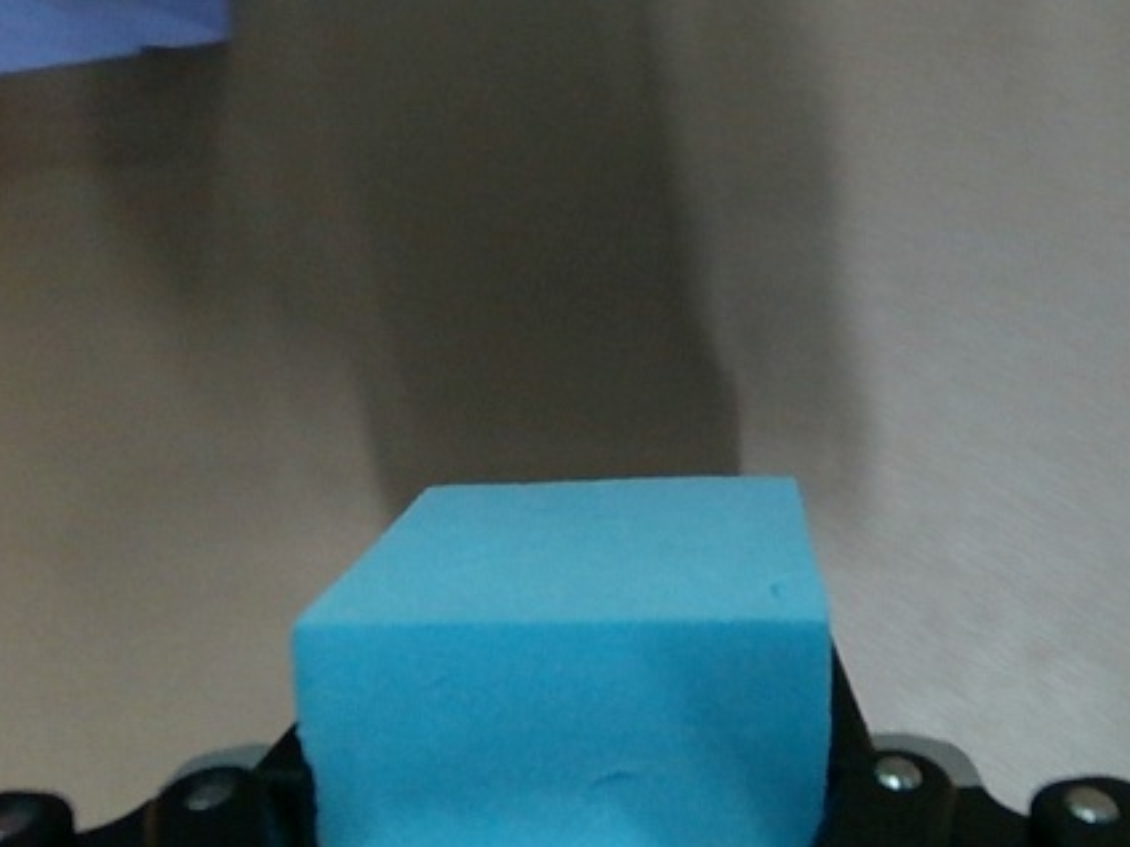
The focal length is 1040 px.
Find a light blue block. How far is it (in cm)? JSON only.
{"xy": [566, 680], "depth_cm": 10.9}
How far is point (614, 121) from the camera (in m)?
0.203
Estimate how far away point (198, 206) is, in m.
0.211
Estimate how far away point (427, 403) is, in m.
0.208
